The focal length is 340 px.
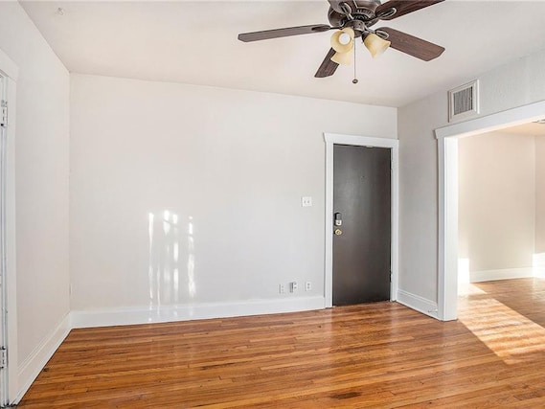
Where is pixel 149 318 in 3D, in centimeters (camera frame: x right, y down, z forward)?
(-134, 124, 379)

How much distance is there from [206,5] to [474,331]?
387 cm

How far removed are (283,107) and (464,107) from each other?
202 centimetres

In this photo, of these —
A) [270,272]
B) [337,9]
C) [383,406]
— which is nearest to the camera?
[337,9]

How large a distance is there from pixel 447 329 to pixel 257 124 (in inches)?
123

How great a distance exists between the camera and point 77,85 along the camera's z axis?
3.63 meters

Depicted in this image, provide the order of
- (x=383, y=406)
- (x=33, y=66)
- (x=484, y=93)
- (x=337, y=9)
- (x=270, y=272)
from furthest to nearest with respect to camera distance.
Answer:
(x=270, y=272)
(x=484, y=93)
(x=33, y=66)
(x=383, y=406)
(x=337, y=9)

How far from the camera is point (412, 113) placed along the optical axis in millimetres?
4460

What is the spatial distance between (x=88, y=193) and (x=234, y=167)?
5.13 feet

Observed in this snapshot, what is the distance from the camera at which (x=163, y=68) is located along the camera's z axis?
3437 mm

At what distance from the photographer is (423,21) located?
2450mm

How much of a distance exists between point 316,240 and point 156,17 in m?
2.94

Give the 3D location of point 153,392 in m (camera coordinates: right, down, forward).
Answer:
(-0.83, 1.31, 2.43)

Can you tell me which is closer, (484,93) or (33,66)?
(33,66)

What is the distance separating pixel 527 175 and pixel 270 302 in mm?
5466

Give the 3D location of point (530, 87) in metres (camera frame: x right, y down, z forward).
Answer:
(2.28, -1.04, 2.95)

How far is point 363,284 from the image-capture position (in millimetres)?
4537

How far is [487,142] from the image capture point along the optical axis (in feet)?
19.4

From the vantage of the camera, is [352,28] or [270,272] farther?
[270,272]

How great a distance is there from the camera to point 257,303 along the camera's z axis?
411cm

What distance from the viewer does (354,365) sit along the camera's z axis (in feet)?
9.10

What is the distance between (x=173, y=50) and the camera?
302 centimetres
